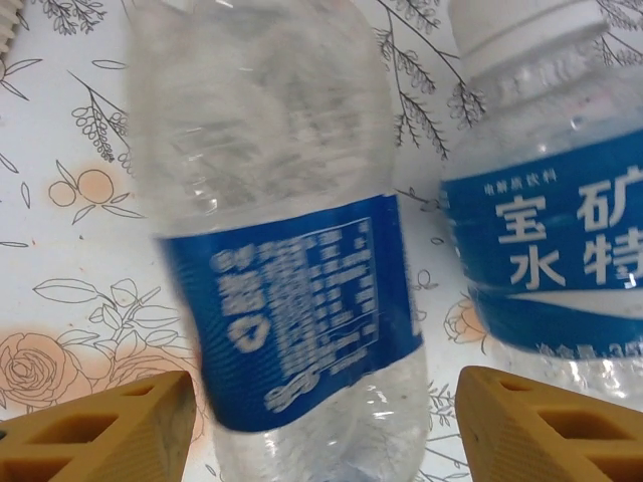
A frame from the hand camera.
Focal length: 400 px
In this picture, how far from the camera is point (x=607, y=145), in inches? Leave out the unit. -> 2.9
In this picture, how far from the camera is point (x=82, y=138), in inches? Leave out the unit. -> 4.9
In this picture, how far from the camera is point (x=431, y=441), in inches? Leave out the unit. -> 5.7
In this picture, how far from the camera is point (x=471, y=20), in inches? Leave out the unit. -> 3.7
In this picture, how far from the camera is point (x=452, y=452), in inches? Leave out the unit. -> 5.7
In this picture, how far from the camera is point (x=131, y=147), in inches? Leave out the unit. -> 5.0
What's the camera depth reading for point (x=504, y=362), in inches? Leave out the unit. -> 5.5
